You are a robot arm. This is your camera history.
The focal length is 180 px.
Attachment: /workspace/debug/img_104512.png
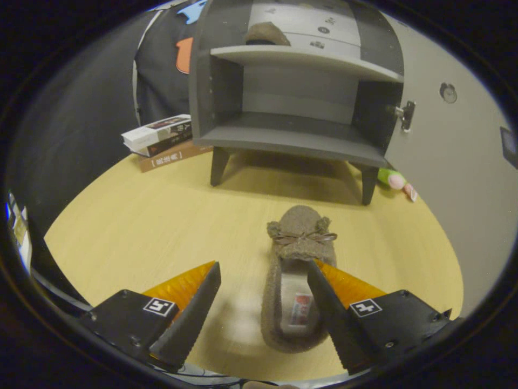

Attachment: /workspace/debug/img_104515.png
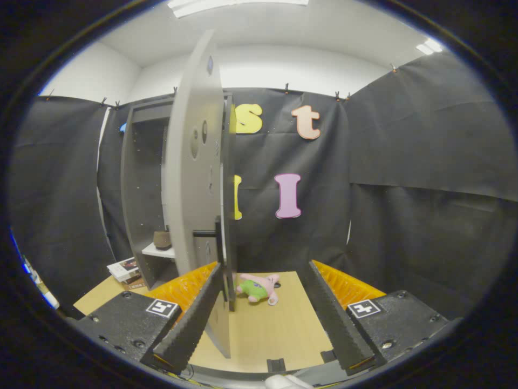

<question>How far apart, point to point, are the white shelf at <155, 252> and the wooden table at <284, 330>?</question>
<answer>~0.608 m</answer>
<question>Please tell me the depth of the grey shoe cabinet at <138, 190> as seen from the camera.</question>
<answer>It's 0.579 m away.</answer>
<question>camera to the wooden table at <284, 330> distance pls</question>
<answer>The depth is 0.476 m.</answer>
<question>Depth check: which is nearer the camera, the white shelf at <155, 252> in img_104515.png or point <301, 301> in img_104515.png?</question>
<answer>The closer one is the white shelf at <155, 252> in img_104515.png.</answer>
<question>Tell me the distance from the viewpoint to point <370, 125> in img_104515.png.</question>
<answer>Close to 0.818 m.</answer>
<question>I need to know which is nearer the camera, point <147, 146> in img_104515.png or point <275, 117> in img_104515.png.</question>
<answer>Closer: point <147, 146> in img_104515.png</answer>
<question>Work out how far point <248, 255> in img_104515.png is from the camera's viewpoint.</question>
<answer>1.117 m or so.</answer>
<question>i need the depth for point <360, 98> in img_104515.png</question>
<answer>Estimated at 0.852 m.</answer>
